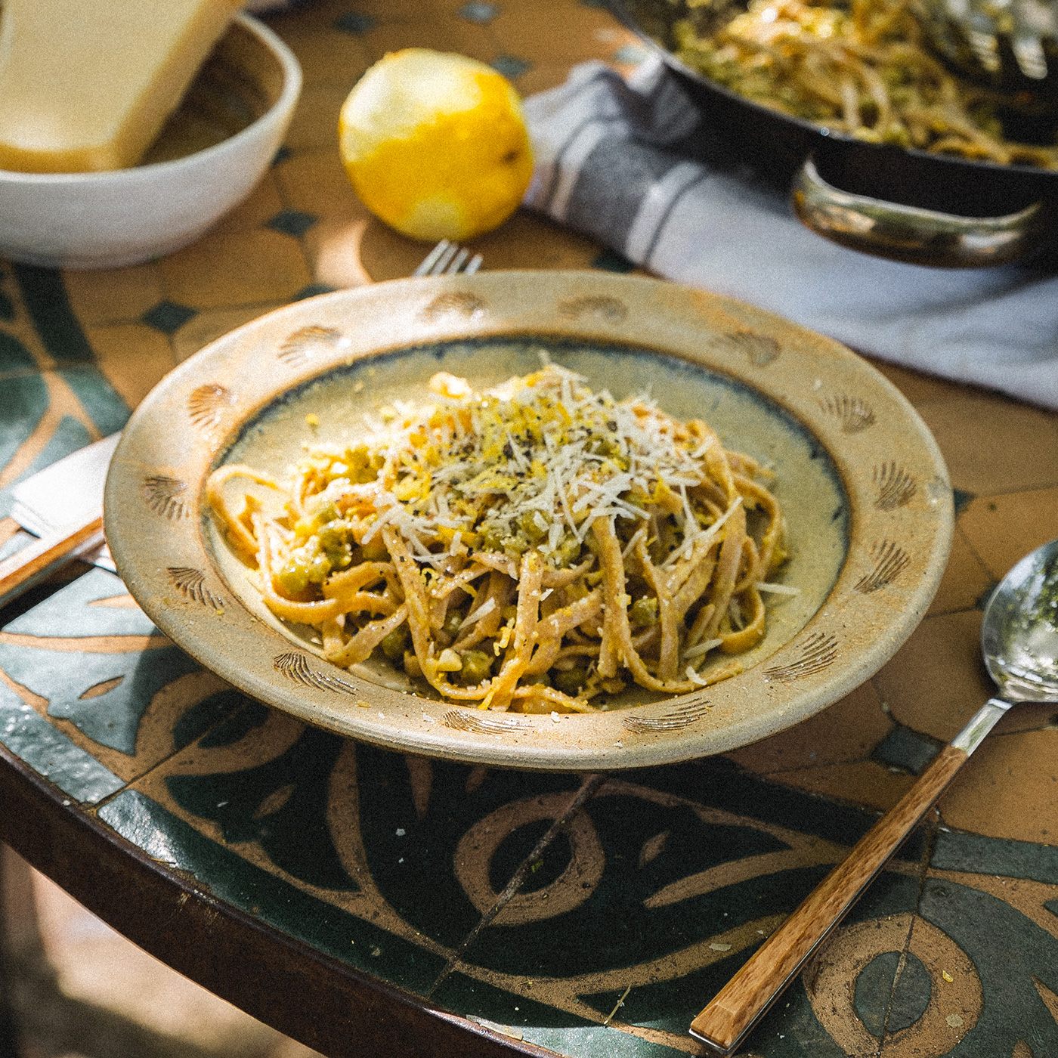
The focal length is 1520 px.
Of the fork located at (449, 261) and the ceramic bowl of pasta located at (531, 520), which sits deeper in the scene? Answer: fork
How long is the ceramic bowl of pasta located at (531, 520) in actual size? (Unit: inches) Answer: 9.9
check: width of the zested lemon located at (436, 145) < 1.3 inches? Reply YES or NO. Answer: NO
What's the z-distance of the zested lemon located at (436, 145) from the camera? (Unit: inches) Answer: 23.6
